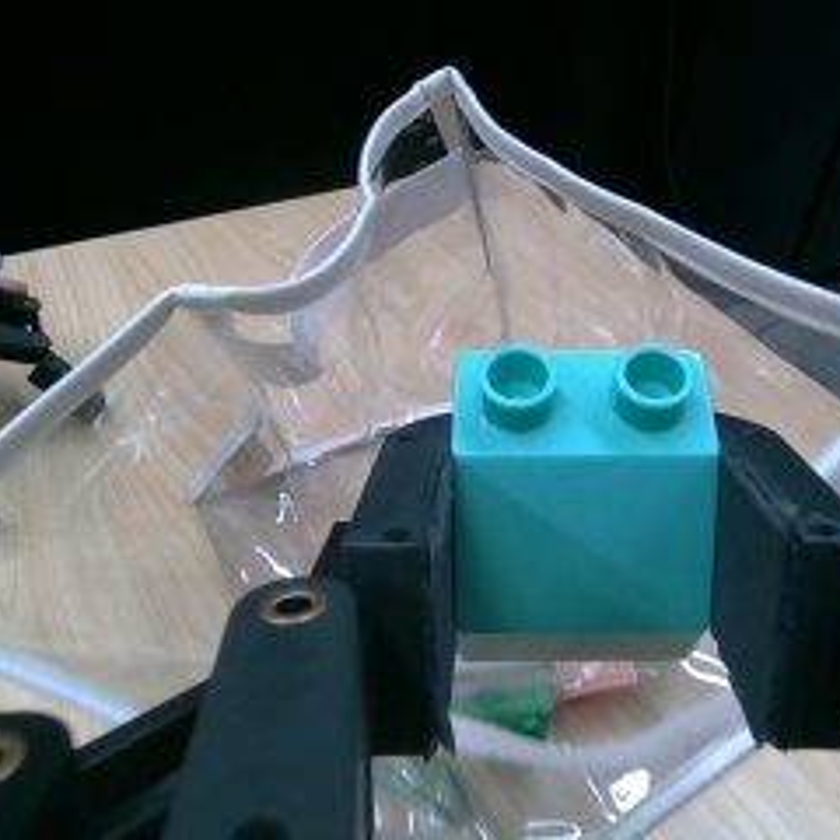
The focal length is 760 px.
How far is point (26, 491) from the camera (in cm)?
38.6
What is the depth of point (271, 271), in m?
0.550
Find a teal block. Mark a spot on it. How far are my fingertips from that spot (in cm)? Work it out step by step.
Where the fingertips would meet: at (573, 465), depth ≈ 11.2 cm
Teal block: at (582, 425), depth ≈ 9.4 cm
Ahead = object depth - fingertip depth = 9.4 - 11.2 = -1.8 cm
Right of the fingertips ≈ 0.0 cm
Down from the fingertips ≈ -0.6 cm
Straight-line distance = sqrt(ahead^2 + right^2 + down^2) = sqrt((-1.8)^2 + 0.0^2 + (-0.6)^2) = 1.9 cm
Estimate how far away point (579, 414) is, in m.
0.095
